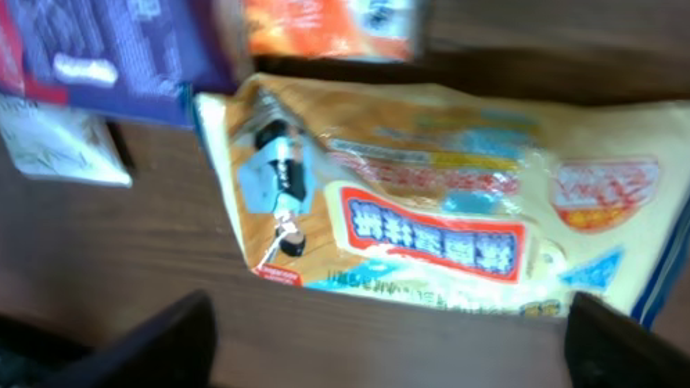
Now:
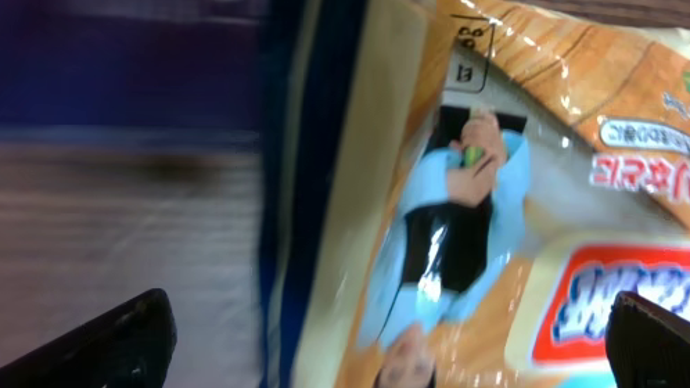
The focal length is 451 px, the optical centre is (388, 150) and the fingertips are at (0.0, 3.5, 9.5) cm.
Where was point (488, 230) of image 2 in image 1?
[303, 175]
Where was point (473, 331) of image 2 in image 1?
[314, 220]
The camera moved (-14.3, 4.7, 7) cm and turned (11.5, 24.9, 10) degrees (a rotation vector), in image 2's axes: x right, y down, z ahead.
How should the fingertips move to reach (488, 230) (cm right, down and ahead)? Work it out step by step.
Same point in image 1: (303, 175)
Lens distortion: small
With the camera's turn undone = (303, 175) rotated by (-11.5, -24.9, -10) degrees = (74, 323)
Disparity in x = 74 - 488 = -414 px
Pixels from centre = 74 - 388 = -314 px
Depth = (focal length · move right - pixels from centre · move ahead) / disparity = (451 · (-14.3) - (-314) · 7) / (-414) = (-6449.3 - (-2198)) / (-414) = -4251.3 / (-414) = 10.3 cm
Right of the camera = (x - centre x) · depth / focal length = (488 - 388) · 10.3 / 451 = 2.3 cm
Down from the camera = (y - centre y) · depth / focal length = (230 - 150) · 10.3 / 451 = 1.8 cm
Offset = (right, down, depth) - fingertips = (2.3, 1.8, 10.3) - (0.0, 3.5, 9.5) = (2.3, -1.7, 0.8) cm
Is that point where the fingertips would close? maybe
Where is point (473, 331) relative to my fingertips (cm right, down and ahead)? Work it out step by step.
Same point in image 1: (314, 220)
Lens distortion: small
With the camera's turn undone = (314, 220) rotated by (-11.5, -24.9, -10) degrees = (96, 377)
Disparity in x = 96 - 473 = -377 px
Pixels from centre = 96 - 388 = -292 px
Depth = (focal length · move right - pixels from centre · move ahead) / disparity = (451 · (-14.3) - (-292) · 7) / (-377) = (-6449.3 - (-2044)) / (-377) = -4405.3 / (-377) = 11.7 cm
Right of the camera = (x - centre x) · depth / focal length = (473 - 388) · 11.7 / 451 = 2.2 cm
Down from the camera = (y - centre y) · depth / focal length = (331 - 150) · 11.7 / 451 = 4.7 cm
Offset = (right, down, depth) - fingertips = (2.2, 4.7, 11.7) - (0.0, 3.5, 9.5) = (2.2, 1.2, 2.2) cm
Is that point where the fingertips would close? no
